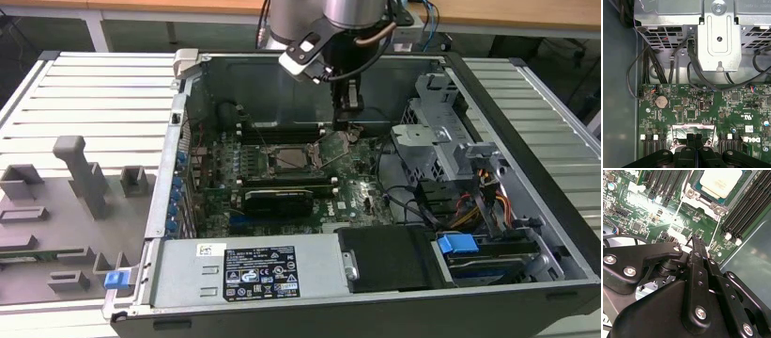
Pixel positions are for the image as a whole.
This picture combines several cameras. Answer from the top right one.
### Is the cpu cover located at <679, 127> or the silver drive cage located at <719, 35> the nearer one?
The silver drive cage

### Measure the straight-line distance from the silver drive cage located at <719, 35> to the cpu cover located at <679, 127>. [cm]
About 15.1 centimeters

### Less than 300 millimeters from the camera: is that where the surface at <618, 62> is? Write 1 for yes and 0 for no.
1

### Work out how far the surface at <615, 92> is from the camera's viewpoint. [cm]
About 16.0 centimeters

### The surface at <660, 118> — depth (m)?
About 0.231 meters

